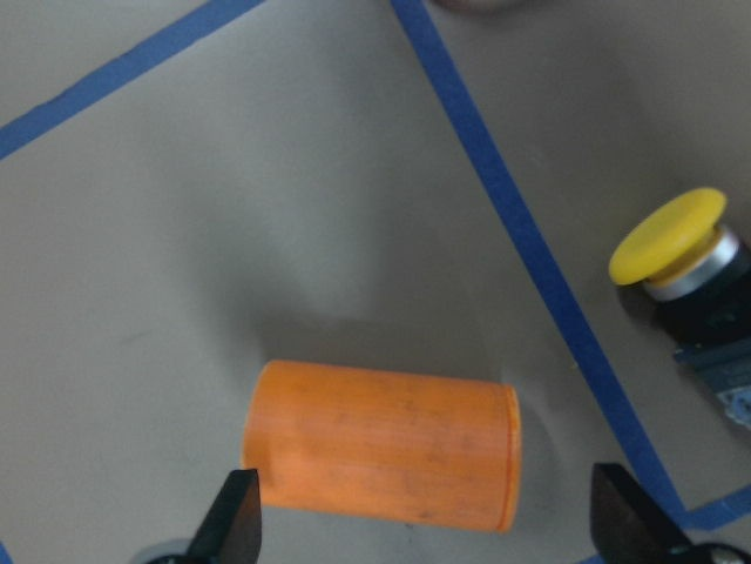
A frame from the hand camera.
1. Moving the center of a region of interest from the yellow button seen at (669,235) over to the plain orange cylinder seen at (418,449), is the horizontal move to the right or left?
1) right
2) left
2)
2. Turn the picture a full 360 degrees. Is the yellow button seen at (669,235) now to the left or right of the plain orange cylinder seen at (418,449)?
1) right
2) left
1)
